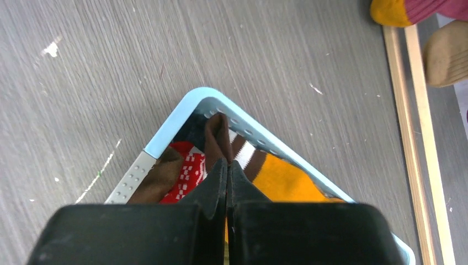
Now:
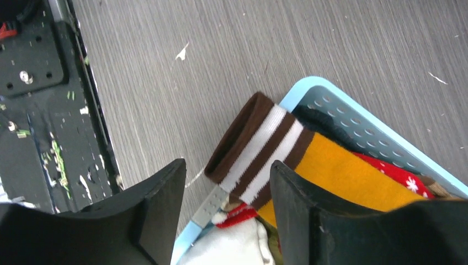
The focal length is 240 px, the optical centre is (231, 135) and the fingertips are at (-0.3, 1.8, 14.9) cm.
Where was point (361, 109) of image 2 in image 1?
[252, 121]
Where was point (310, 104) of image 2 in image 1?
[207, 114]
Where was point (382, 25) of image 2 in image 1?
[273, 38]
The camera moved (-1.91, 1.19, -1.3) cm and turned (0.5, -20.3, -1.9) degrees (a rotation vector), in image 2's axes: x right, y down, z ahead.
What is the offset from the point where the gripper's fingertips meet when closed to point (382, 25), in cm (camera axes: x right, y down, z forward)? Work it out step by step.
Match in image 1: (273, 38)
Lens distortion: small
Corrected for the turn = (273, 38) rotated by (-0.5, 20.3, 1.9) degrees = (374, 30)
Parallax in x = 374 - 382 = -8 px, too small to triangulate
Depth: about 27.3 cm
Right of the camera: about 17.5 cm
Down from the camera: about -12.7 cm
From the fingertips = (right, down, depth) - fingertips = (17.5, -12.7, 27.3) - (-0.3, 1.8, 14.9) = (17.8, -14.5, 12.4) cm
Between the fingers? no
